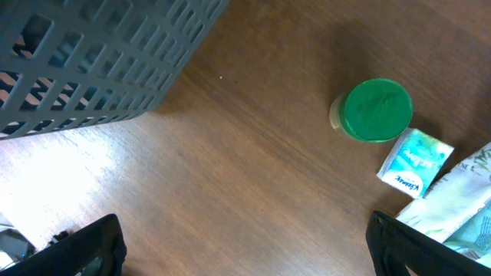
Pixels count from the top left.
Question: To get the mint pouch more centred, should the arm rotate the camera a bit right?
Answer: yes

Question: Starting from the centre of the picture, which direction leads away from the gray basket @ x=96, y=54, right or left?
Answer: right

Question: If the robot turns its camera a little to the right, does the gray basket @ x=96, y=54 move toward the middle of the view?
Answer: no

